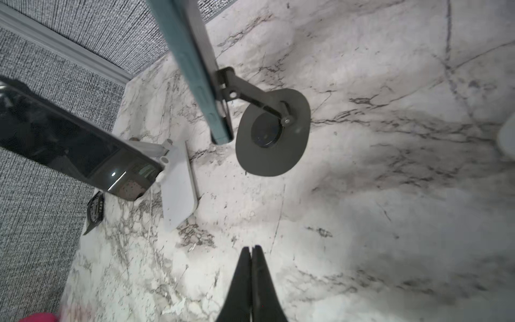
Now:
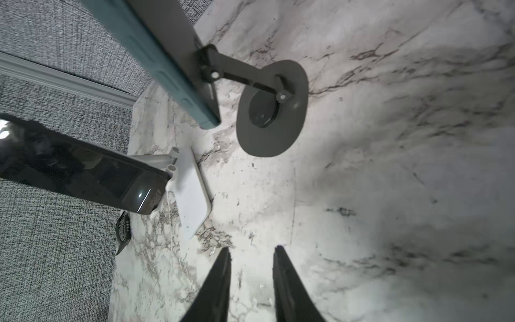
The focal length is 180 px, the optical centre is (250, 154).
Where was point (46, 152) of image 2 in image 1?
[39, 122]
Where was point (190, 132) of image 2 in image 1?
[186, 126]
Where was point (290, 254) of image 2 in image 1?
[268, 261]
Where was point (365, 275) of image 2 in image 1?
[332, 290]
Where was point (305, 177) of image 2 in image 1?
[293, 195]
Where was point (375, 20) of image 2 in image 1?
[374, 73]
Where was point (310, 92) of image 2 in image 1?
[310, 120]
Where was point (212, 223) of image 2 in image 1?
[196, 220]
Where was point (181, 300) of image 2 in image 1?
[151, 290]
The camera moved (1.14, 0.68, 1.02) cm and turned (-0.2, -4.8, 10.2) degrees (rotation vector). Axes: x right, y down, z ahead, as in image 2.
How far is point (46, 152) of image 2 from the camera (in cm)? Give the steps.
In image 1: (39, 122)
Lens distortion: small
Without the rotation = (39, 122) rotated by (0.2, 4.8, -10.2) degrees = (70, 158)
Parallax in x = 70 - 46 = 24 px
Pixels from centre = 70 - 250 = -180 px
Depth = (focal length * move right - pixels from centre * move ahead) / parallax = (180 * 1.14 - (-180) * 1.02) / 24 = (205.2 - (-183.6)) / 24 = 388.8 / 24 = 16.2 cm
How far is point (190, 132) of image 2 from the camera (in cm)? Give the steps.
In image 1: (186, 126)
Lens distortion: small
Without the rotation = (186, 126) rotated by (0.2, 4.8, -10.2) degrees = (199, 136)
Parallax in x = 199 - 190 = 9 px, too small to triangulate
Estimated depth: about 27.7 cm
